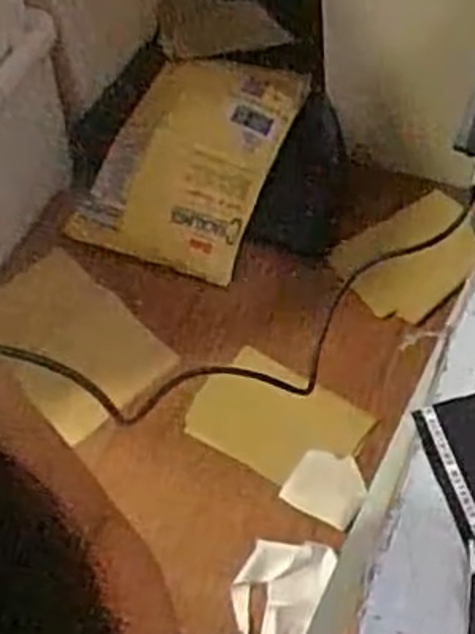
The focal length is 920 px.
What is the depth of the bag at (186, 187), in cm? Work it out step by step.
Opposite edges: (227, 59), (143, 261)
Real size ~ 34.3 cm
Size in pixels = sqrt((227 - 143)**2 + (261 - 59)**2) = 219 px
Distance = focal length * real size / size in pixels = 920 * 34.3 / 219 = 144.1 cm
